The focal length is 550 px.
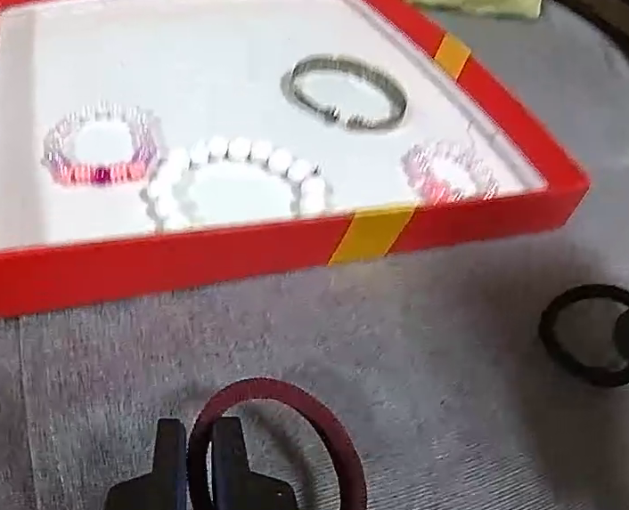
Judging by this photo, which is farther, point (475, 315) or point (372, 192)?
point (372, 192)

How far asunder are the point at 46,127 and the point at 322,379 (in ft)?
0.54

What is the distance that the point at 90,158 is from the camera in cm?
20.9

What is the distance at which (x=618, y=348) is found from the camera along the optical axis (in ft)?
0.60

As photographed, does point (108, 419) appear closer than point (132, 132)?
Yes

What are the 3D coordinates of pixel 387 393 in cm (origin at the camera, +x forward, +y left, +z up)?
(17.1, -2.4, -4.4)

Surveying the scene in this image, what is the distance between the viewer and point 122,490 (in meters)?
0.09

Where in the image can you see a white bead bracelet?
[235, 181]

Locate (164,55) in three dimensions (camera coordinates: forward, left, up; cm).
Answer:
(28.1, 7.9, 11.2)

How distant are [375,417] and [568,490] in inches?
3.02

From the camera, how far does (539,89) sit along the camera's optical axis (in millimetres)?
389

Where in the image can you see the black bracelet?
(587, 332)

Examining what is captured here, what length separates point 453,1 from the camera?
0.46 metres

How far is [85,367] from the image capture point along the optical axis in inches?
6.05

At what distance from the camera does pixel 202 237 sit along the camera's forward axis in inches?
6.42

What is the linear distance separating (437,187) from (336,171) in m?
0.05

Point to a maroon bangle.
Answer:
[331,441]

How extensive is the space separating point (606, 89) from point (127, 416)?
0.49 meters

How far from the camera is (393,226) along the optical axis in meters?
0.20

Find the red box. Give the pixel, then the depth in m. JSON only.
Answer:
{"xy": [173, 263], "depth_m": 0.167}

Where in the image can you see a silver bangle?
[346,93]

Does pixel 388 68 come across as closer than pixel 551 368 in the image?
No
